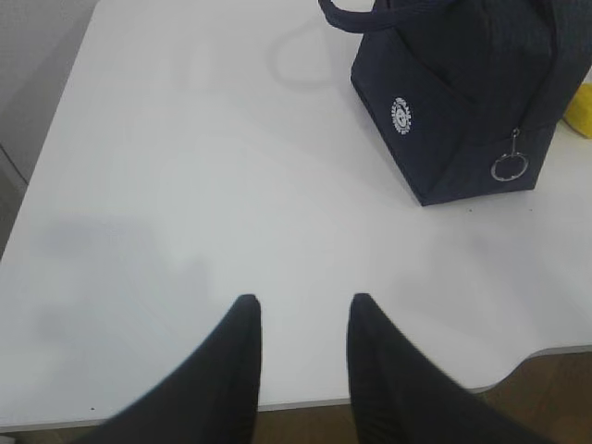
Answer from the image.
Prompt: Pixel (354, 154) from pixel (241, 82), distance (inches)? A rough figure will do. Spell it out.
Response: five inches

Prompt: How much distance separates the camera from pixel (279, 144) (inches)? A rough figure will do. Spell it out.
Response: fifteen inches

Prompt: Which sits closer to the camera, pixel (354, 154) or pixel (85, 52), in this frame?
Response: pixel (354, 154)

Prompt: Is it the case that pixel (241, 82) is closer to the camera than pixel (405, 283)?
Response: no

